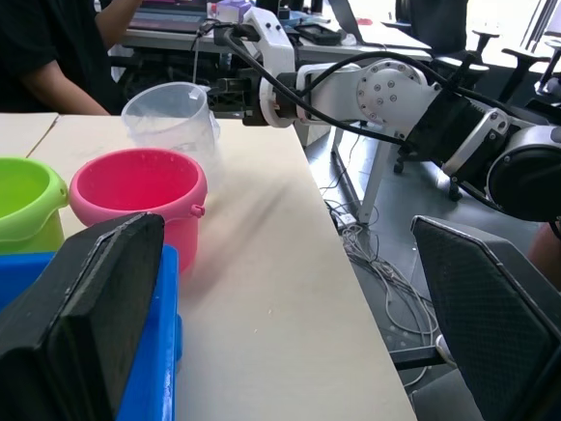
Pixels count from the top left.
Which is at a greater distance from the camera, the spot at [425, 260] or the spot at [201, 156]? The spot at [201, 156] is the more distant one.
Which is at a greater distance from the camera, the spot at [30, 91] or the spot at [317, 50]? the spot at [317, 50]
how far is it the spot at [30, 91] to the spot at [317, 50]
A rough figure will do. Estimated: 725 mm.
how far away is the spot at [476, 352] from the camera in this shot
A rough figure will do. It's about 71 mm away.
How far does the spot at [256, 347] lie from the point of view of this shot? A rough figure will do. 307 mm, roughly.
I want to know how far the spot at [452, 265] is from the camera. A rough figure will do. Depth: 80 mm.
